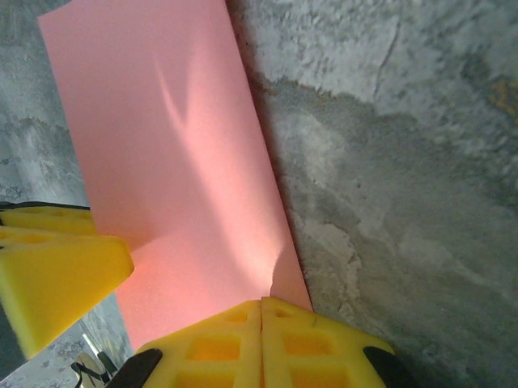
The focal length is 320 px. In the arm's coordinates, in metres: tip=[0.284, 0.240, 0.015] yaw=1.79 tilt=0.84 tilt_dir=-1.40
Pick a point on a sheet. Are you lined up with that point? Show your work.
Sheet: pixel (178, 162)
Where the gripper would land if it went straight down: (268, 310)
Gap right in the picture: about -0.032 m
Gap up in the picture: about 0.041 m
Picture right, in the arm's axes = (cos(yaw), sin(yaw)) = (cos(1.79), sin(1.79)) = (-0.217, 0.976)
Picture up, in the arm's axes = (-sin(yaw), cos(yaw)) = (-0.976, -0.217)
Move = gap right * picture right + gap up * picture up = -0.032 * (-0.217, 0.976) + 0.041 * (-0.976, -0.217) = (-0.033, -0.040) m
New position = tip + move = (0.284, 0.240) + (-0.033, -0.040) = (0.251, 0.200) m
Distance to move = sqrt((-0.033)^2 + (-0.040)^2) = 0.052 m
Lined up (within 0.02 m)? 0.052 >= 0.02, so no
